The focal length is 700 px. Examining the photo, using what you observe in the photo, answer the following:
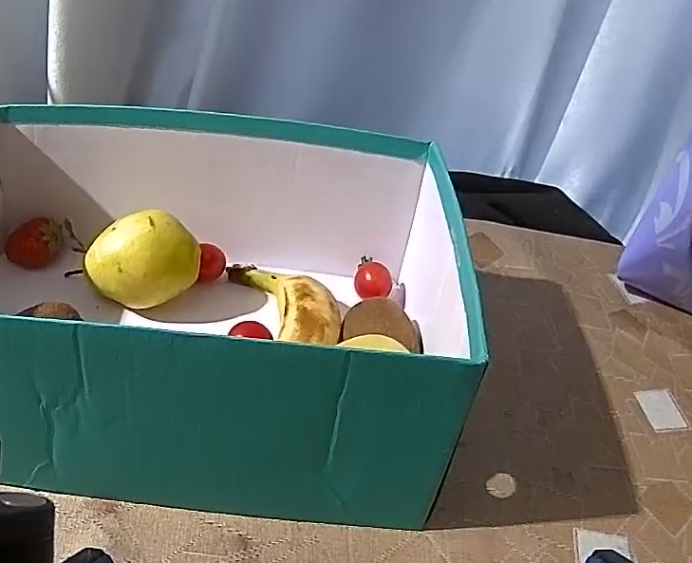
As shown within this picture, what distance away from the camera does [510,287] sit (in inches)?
20.26

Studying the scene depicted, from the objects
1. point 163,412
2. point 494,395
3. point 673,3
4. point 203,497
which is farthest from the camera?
point 673,3

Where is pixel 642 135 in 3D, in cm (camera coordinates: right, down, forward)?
(28.9, -15.1, 64.8)

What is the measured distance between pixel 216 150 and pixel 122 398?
0.21 metres

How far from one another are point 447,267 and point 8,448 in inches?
9.03

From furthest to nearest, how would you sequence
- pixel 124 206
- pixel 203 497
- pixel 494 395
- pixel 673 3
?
pixel 673 3
pixel 124 206
pixel 494 395
pixel 203 497

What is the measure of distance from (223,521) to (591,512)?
195 millimetres

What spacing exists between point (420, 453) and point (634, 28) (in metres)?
0.48

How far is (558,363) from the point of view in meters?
0.45

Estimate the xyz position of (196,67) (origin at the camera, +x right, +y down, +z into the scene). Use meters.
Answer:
(-0.130, -0.192, 0.600)

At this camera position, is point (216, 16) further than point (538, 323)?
Yes

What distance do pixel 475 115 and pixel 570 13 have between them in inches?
5.37

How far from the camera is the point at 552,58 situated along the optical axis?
62.2cm

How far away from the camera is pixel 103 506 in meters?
0.31

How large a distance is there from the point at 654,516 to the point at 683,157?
265mm

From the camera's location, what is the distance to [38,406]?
0.27 m

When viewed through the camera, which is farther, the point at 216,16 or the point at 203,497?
the point at 216,16

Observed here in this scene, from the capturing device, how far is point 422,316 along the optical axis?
16.03 inches

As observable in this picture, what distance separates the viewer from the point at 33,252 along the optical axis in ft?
1.44

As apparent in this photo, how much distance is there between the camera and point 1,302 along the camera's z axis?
0.41 m

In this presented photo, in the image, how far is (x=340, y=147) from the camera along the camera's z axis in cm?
43.3

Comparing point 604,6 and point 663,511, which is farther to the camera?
point 604,6

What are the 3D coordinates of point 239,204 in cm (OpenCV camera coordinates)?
(-6.8, -5.0, 45.4)
